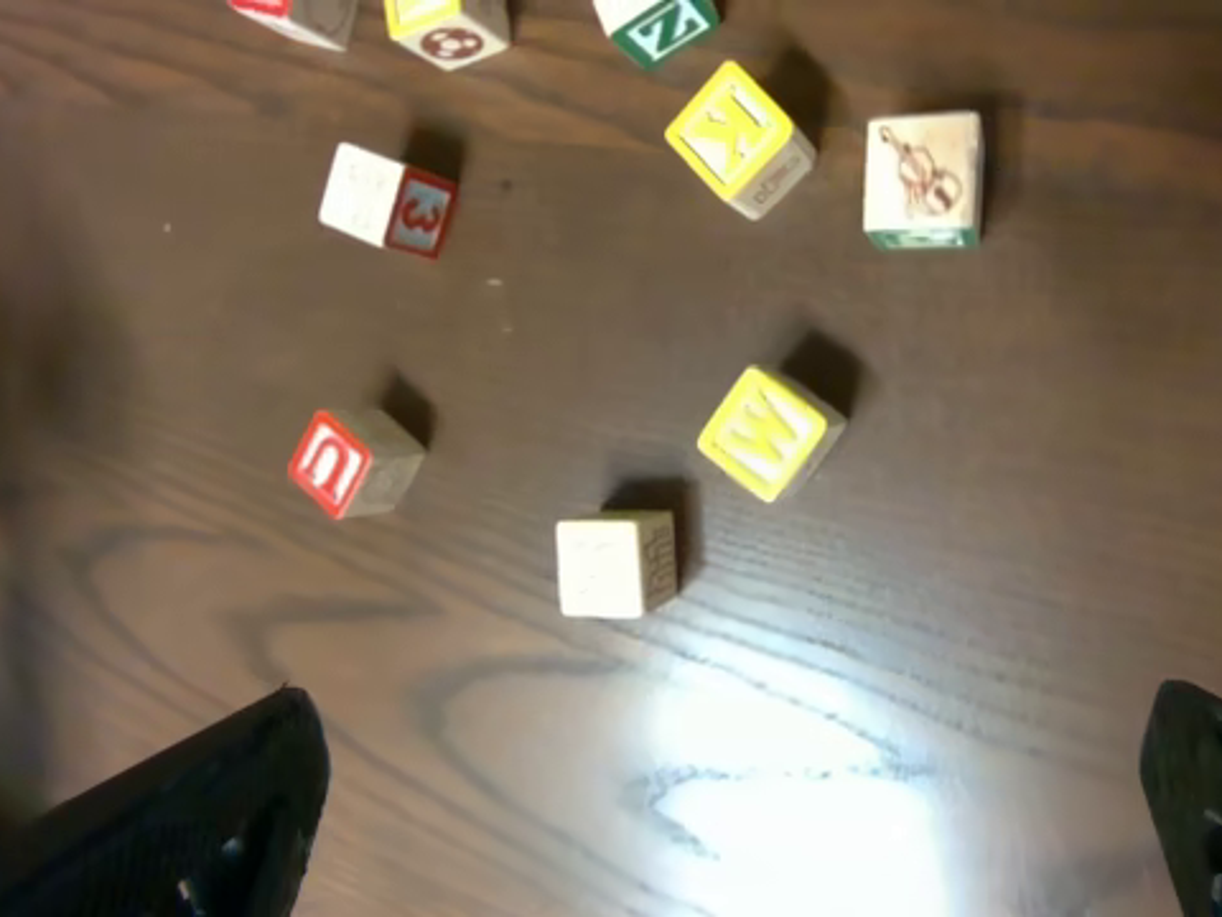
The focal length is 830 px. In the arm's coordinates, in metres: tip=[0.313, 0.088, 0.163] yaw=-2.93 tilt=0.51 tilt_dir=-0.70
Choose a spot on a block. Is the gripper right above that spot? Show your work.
Block: pixel (734, 136)
Where the gripper would land: (902, 551)
Error right in the picture ~ -0.045 m
Error up in the picture ~ 0.122 m
Picture right, in the arm's axes = (cos(yaw), sin(yaw)) = (cos(-2.93), sin(-2.93)) = (-0.978, -0.210)
Picture up, in the arm's axes = (-sin(yaw), cos(yaw)) = (0.210, -0.978)
Move = error right * picture right + error up * picture up = -0.045 * (-0.978, -0.210) + 0.122 * (0.210, -0.978) = (0.070, -0.110) m
Goal = tip + move = (0.313, 0.088) + (0.070, -0.110) = (0.383, -0.022) m
Length of the move = sqrt(0.070**2 + (-0.110)**2) = 0.130 m
Lined up (within 0.02 m)? 0.130 >= 0.02, so no
